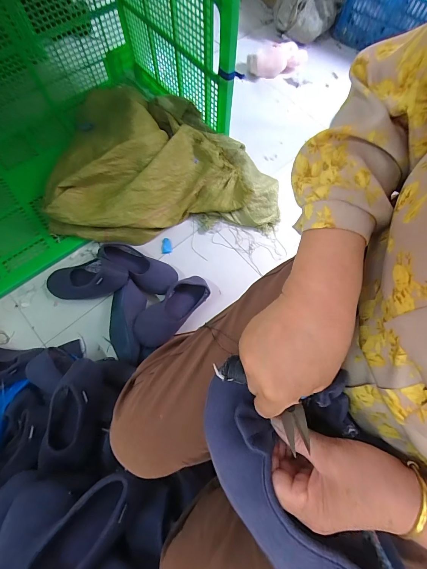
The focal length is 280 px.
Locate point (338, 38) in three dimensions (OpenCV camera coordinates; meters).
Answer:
(0.546, -1.074, 1.230)

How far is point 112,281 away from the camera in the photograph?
2.480 ft

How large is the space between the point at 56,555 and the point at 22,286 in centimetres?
70.1

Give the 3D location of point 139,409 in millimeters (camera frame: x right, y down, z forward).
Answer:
(-82, 138, 312)

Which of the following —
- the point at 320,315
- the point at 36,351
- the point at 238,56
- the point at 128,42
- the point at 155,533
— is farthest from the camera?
the point at 238,56

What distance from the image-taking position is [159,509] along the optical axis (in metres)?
0.458

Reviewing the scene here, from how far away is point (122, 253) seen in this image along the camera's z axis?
0.860m

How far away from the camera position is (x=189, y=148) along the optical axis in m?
0.893

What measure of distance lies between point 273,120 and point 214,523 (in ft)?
4.393

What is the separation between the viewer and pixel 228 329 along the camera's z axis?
33.5 cm

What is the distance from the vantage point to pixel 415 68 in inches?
8.25

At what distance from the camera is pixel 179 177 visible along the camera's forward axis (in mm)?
881

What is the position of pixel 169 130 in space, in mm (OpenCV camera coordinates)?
(-148, -521, 957)

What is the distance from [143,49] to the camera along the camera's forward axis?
100.8 centimetres

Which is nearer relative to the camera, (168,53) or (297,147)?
(168,53)

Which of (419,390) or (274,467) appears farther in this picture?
(274,467)

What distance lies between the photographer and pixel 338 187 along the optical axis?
233mm

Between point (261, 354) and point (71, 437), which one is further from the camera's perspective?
point (71, 437)

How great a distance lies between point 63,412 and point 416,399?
0.615 metres

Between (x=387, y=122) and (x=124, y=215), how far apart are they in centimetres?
71.9

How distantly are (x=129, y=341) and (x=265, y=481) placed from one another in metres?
0.523

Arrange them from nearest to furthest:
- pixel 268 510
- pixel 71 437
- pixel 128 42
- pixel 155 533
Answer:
pixel 268 510, pixel 155 533, pixel 71 437, pixel 128 42

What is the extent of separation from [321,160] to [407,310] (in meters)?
0.155
